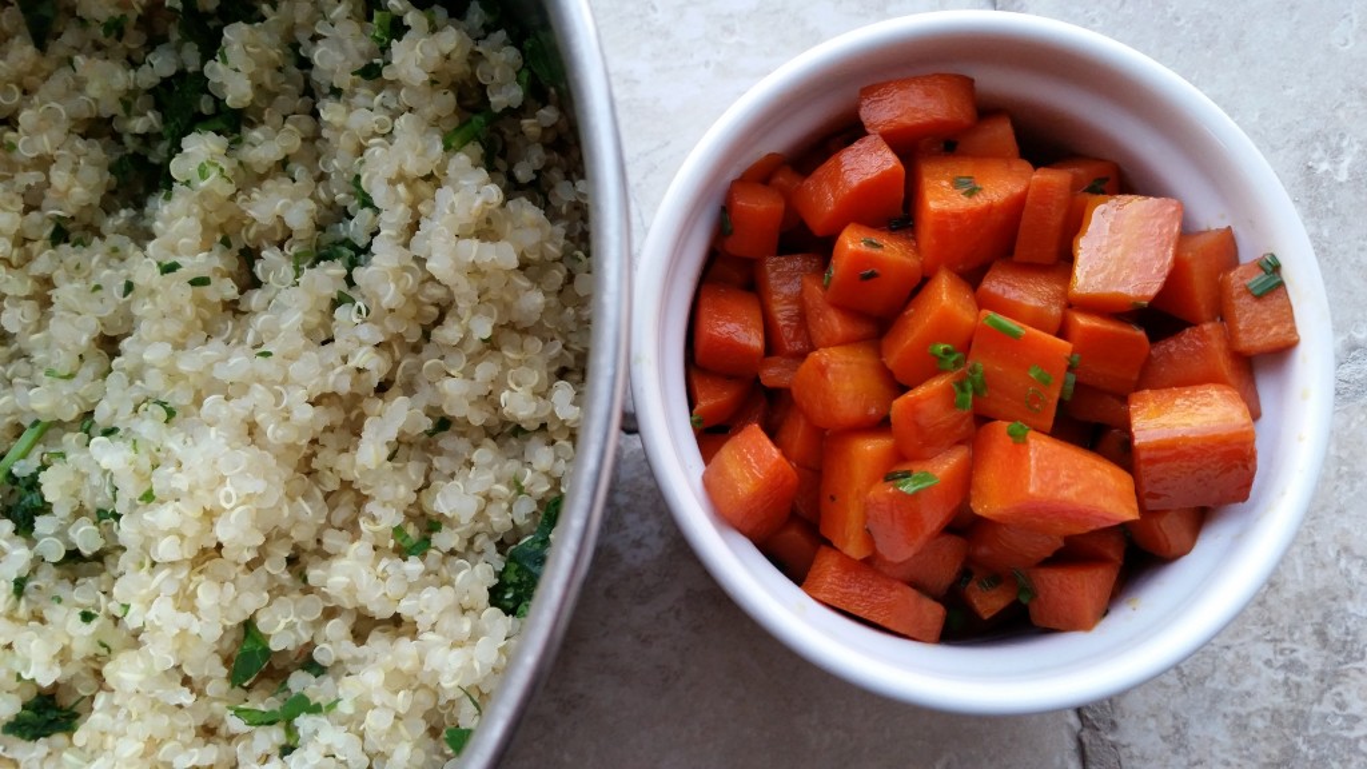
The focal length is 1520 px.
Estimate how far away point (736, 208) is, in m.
0.218
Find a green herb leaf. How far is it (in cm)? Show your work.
Position in the image: (525, 565)
Edges: (503, 612), (560, 497)
Size in the image = sqrt((560 - 503)^2 + (612 - 497)^2) = 128 px
Real size: about 1.8 cm
Depth = focal length * real size / size in the image = 1520 * 1.8 / 128 = 21.4 cm
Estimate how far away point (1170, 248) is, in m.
0.211
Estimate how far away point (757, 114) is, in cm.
21.4
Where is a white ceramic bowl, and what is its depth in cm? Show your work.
Position in the image: (1150, 159)
Edges: (915, 16), (1100, 696)
Size in the image = sqrt((1100 - 915)^2 + (696 - 16)^2) = 705 px
Real size: about 9.9 cm
Depth = focal length * real size / size in the image = 1520 * 9.9 / 705 = 21.3 cm
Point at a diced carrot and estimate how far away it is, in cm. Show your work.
Position in the image: (1047, 483)
Edges: (973, 463), (1138, 507)
Size in the image = sqrt((1138 - 973)^2 + (507 - 463)^2) = 171 px
Real size: about 2.3 cm
Depth = focal length * real size / size in the image = 1520 * 2.3 / 171 = 20.4 cm
